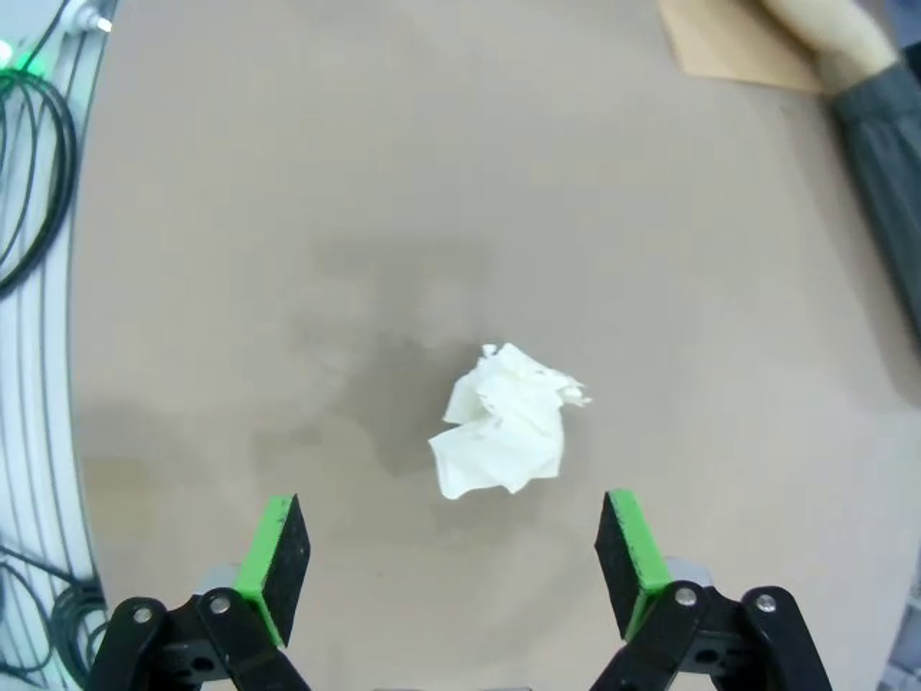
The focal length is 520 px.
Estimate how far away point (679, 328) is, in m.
0.251
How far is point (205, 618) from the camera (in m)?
0.082
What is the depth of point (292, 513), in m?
0.123
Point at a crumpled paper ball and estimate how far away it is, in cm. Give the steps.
Pixel: (507, 425)
Edges: (479, 489), (536, 361)
Apparent size = √((536 − 479)² + (489 − 361)²) = 140 px
True size ≈ 5.7 cm
Distance = focal length × true size / apparent size = 520 × 5.7 / 140 = 21.2 cm
